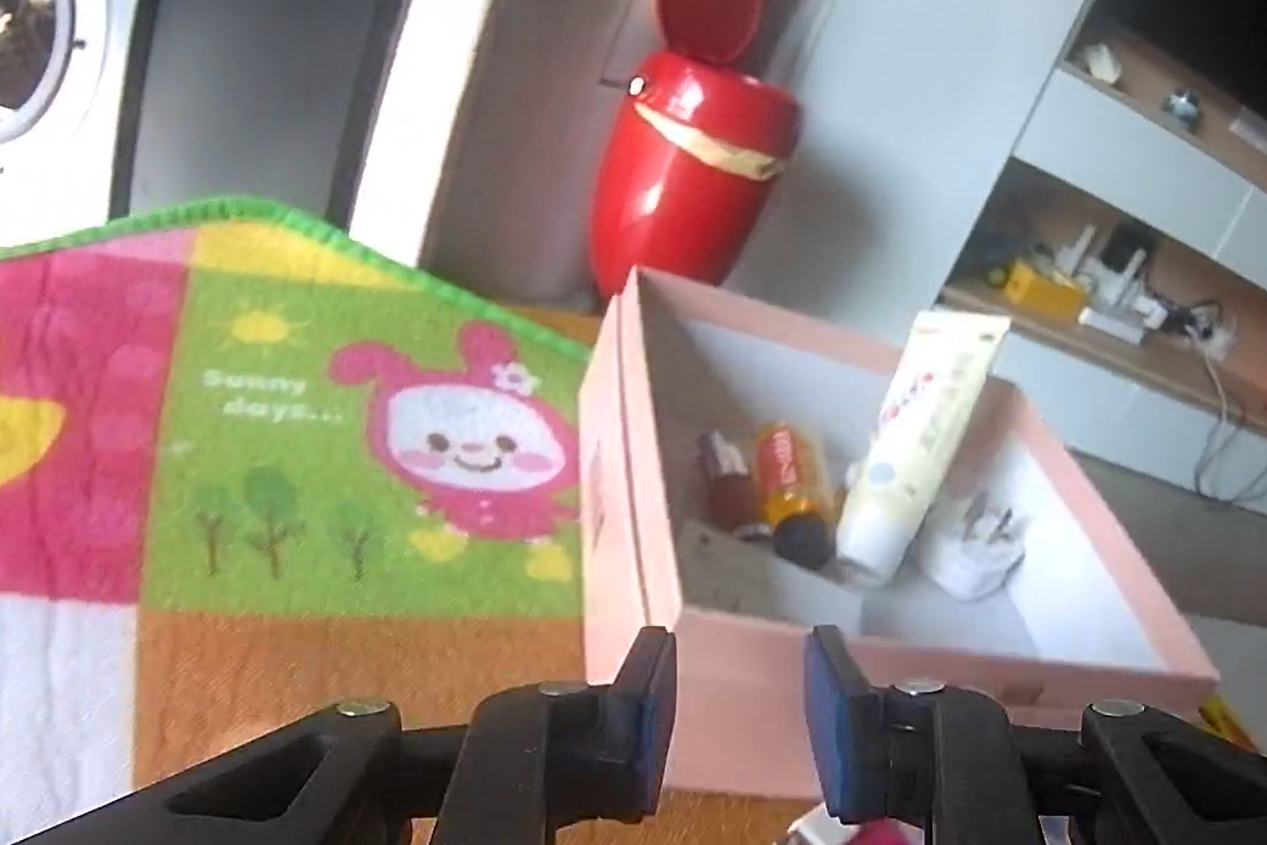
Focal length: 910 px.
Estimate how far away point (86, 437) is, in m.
0.25
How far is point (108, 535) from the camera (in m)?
0.23
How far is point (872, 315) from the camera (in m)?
1.78
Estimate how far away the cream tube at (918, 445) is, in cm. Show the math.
True size ≈ 3.3 cm
Opposite edges: (875, 427), (952, 460)
Apparent size = √((952 - 875)² + (460 - 427)²) = 84 px
Depth = focal length · true size / apparent size = 910 · 3.3 / 84 = 35.8 cm
